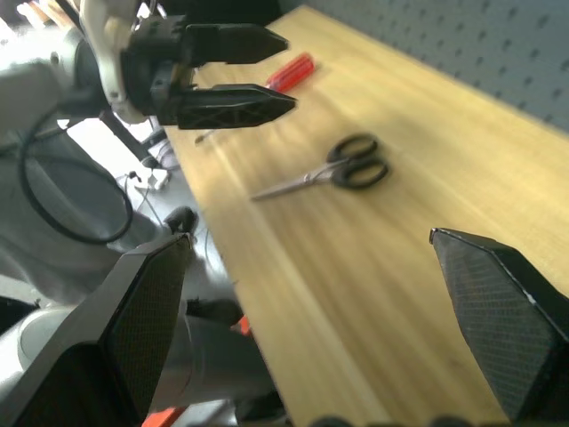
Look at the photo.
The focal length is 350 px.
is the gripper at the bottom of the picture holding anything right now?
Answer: no, there's nothing between its fingers.
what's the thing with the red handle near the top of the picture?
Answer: it looks like a screwdriver.
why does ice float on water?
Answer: ice is less dense than liquid water because water expands when it freezes.
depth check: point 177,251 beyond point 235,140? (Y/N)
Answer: N
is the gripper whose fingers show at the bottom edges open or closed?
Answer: it's open
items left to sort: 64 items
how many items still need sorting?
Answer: 64 items
